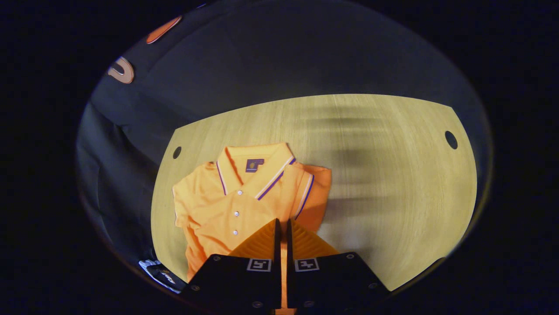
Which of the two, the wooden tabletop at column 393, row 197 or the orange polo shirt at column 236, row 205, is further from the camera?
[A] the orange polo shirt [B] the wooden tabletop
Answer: A
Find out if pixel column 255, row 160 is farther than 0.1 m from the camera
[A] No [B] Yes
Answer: B
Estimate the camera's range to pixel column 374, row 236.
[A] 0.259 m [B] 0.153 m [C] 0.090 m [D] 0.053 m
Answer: B
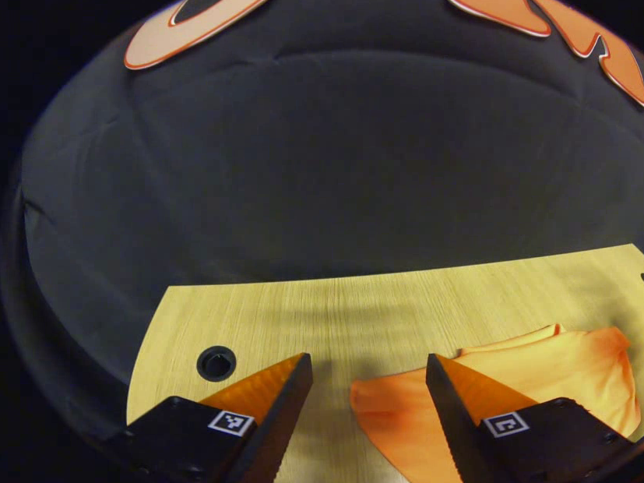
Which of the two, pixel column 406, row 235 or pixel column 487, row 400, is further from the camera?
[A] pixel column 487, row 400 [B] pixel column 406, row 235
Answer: B
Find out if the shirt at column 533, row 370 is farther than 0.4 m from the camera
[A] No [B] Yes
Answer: A
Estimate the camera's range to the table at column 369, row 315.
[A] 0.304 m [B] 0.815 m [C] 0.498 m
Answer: A
